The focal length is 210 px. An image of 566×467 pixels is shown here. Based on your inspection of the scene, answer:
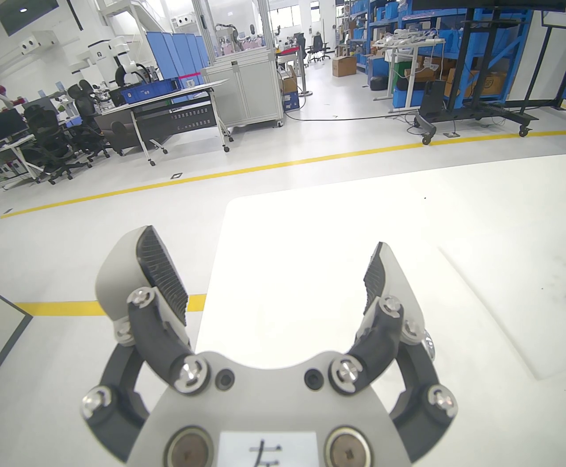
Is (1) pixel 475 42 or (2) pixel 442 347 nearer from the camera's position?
(2) pixel 442 347

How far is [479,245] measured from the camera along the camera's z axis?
0.309 meters

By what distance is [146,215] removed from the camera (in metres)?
1.887

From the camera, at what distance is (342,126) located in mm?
2652

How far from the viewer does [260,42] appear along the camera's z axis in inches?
103.66

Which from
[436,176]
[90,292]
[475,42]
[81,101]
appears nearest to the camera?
[436,176]

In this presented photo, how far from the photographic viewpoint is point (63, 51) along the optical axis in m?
3.027

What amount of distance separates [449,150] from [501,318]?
2232 mm

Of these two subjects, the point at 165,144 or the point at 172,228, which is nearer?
the point at 172,228

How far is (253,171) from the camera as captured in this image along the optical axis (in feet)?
7.125

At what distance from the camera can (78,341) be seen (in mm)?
1062

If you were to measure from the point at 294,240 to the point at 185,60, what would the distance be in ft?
15.271

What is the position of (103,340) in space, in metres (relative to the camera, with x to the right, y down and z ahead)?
(-0.889, 0.556, 1.045)

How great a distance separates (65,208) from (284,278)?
3104mm

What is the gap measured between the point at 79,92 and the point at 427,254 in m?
4.566

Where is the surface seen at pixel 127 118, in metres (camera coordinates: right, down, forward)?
(-2.041, -1.586, 2.804)

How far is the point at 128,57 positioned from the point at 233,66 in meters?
1.531

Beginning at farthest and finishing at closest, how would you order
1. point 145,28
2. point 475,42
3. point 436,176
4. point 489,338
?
point 145,28 → point 475,42 → point 436,176 → point 489,338

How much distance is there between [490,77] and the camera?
6.776 feet

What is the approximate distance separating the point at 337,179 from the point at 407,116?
5.443 feet

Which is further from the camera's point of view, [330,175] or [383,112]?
[383,112]

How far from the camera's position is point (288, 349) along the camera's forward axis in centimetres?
26.4

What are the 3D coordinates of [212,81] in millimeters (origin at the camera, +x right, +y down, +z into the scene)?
(-833, -2021, 2725)
